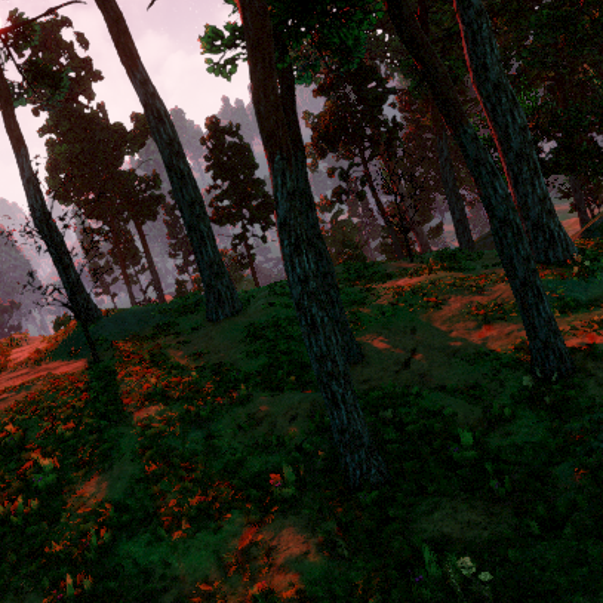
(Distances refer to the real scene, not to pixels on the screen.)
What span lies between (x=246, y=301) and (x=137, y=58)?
1083 centimetres

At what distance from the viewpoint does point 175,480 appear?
10284mm

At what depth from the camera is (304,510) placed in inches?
360

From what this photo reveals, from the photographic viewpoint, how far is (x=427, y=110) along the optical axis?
63.3 m

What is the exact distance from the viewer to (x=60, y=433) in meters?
11.9

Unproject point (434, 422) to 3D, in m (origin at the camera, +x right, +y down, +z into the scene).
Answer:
(2.63, 2.39, 10.39)

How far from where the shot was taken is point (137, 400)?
13.1m

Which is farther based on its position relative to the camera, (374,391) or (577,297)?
(577,297)

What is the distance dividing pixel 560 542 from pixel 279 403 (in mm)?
6412

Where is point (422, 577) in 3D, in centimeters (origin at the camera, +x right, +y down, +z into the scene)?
(151, 350, 686)

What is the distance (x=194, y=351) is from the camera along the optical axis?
1679 cm

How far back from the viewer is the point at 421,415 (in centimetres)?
1077

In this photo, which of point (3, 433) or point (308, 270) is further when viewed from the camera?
point (3, 433)

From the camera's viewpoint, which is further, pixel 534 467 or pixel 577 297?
pixel 577 297

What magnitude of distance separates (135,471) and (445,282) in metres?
12.1

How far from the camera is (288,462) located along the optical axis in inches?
404

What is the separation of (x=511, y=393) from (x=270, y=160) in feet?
23.9

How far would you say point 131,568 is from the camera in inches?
342

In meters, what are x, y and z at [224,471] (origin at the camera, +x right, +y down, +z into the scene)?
(-1.67, 3.50, 10.32)

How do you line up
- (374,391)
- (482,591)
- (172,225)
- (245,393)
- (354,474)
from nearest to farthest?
(482,591), (354,474), (374,391), (245,393), (172,225)

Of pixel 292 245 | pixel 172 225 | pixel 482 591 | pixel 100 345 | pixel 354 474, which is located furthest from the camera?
pixel 172 225

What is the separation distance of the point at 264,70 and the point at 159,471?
8.49 meters

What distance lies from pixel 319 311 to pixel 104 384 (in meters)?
9.46
